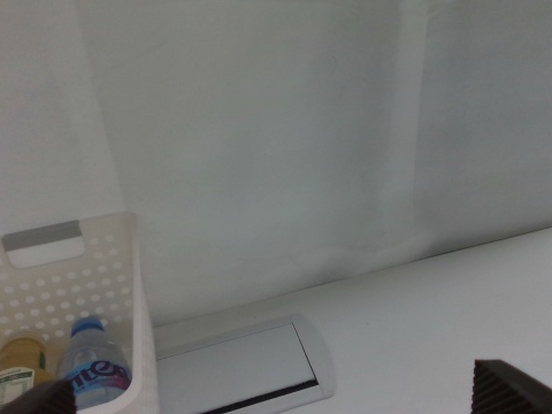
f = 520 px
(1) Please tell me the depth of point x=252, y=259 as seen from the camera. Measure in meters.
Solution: about 0.569 m
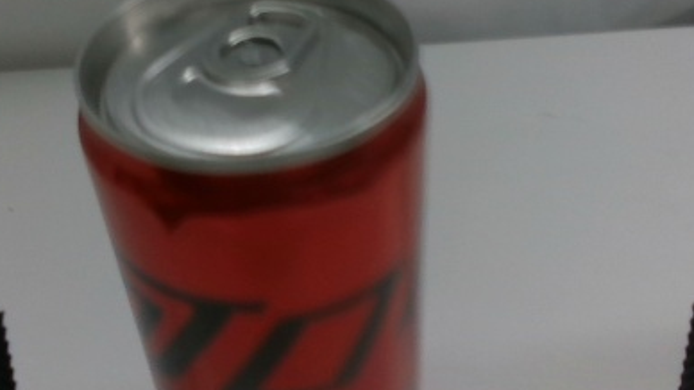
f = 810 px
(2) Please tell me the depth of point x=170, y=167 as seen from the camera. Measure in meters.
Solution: about 0.140 m
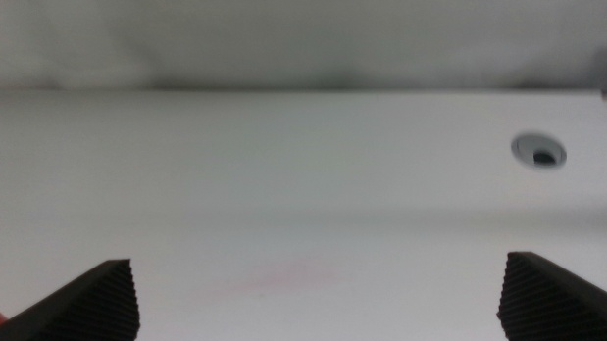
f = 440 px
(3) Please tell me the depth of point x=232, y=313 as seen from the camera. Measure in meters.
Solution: about 0.361 m
